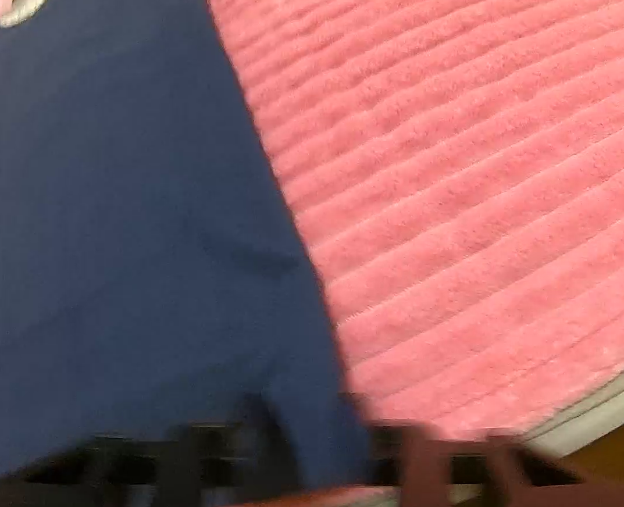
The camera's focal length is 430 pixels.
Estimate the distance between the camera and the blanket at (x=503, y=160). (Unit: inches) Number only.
6.2
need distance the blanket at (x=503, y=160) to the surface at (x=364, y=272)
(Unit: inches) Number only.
2.9
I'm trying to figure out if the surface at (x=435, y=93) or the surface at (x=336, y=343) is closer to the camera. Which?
surface at (x=336, y=343)
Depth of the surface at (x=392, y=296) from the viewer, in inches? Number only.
6.2
